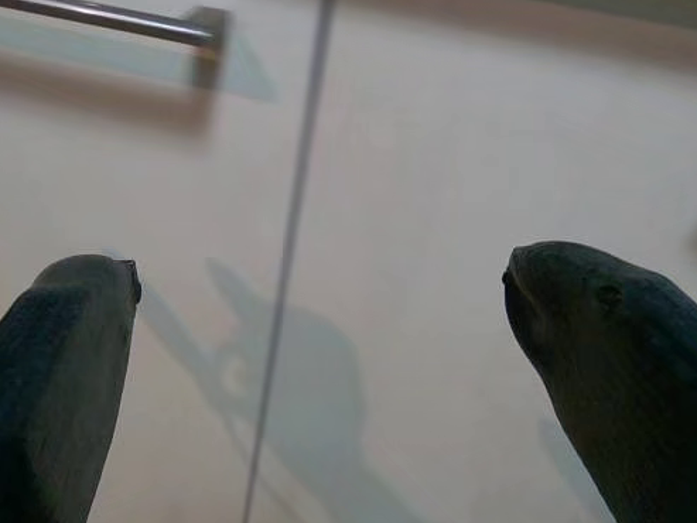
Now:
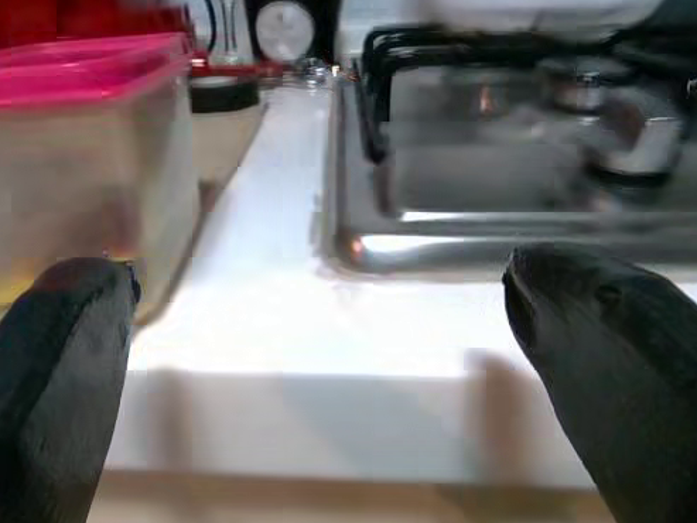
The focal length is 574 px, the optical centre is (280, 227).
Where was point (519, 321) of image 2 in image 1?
on the gripper
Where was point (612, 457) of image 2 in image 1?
on the gripper
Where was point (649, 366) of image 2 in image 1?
on the gripper
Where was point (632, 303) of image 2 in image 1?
on the gripper
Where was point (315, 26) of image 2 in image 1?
out of view
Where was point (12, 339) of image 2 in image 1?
on the gripper
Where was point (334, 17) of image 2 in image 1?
out of view
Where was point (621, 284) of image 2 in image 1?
on the gripper
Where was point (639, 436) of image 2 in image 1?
on the gripper
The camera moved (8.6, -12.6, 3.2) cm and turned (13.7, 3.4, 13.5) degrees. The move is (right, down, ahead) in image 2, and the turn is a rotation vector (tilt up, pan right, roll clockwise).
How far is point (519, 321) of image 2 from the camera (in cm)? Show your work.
In image 1: it moves with the camera, so can't triangulate
Depth by eye: about 10.0 cm
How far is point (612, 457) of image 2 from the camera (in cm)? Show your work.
In image 1: it moves with the camera, so can't triangulate
Depth by eye: about 7.5 cm
